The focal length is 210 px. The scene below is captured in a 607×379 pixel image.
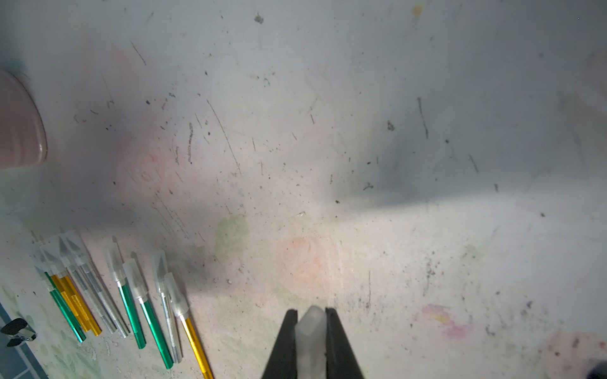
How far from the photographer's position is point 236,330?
20.9 centimetres

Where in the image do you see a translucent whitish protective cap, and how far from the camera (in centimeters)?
[310, 335], 7.7 centimeters

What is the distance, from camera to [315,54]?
115 mm

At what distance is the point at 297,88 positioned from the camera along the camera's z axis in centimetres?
12.4

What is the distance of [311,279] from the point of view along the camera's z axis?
0.519ft

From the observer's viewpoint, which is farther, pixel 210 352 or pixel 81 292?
pixel 81 292

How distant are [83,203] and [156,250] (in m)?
0.11

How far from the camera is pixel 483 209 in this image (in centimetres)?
10.8

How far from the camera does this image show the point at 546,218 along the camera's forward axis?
0.328 feet

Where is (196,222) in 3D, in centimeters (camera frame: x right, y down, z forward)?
(-9.5, 2.1, 18.5)

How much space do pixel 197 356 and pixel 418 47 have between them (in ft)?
1.03

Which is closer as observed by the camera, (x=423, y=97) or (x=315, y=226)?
(x=423, y=97)

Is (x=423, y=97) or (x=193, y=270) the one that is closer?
(x=423, y=97)

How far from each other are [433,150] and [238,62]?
122 mm

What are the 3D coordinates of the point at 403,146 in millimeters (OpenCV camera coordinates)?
(52, -25, 113)

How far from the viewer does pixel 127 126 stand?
0.18 meters

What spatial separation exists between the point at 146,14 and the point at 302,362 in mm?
211

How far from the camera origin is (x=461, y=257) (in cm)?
11.8
